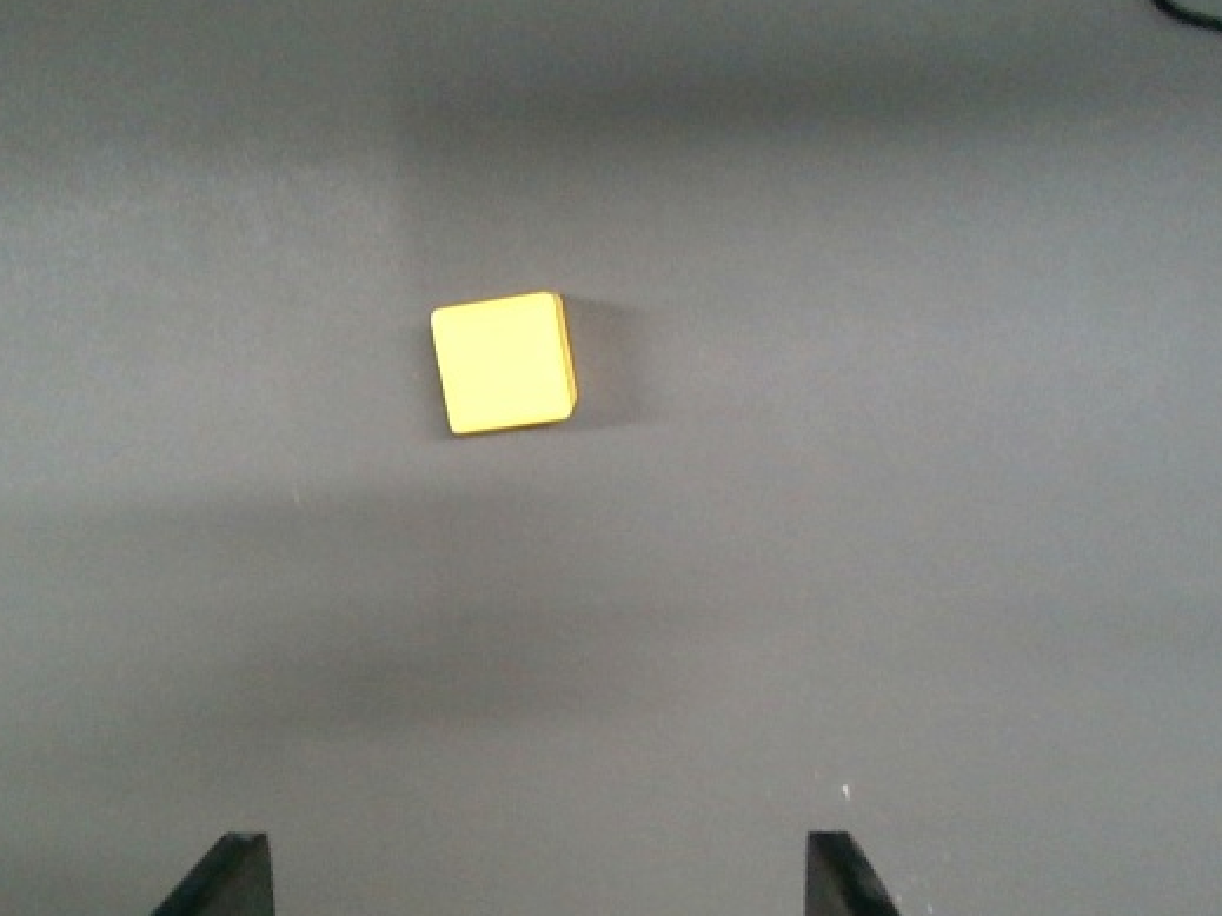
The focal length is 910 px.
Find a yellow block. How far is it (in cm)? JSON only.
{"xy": [505, 349], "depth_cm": 36.0}
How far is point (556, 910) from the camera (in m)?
0.49
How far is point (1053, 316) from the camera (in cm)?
39.9
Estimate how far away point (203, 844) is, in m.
0.48
